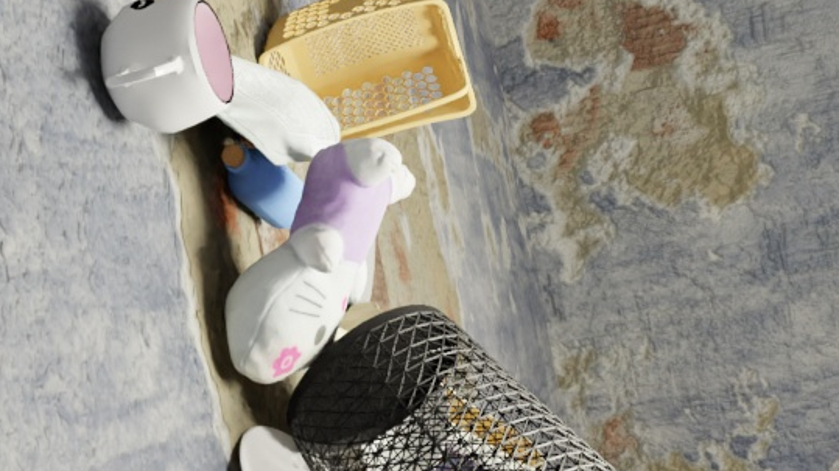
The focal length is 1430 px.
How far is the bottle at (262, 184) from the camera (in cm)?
119.2
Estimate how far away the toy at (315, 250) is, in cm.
112.1
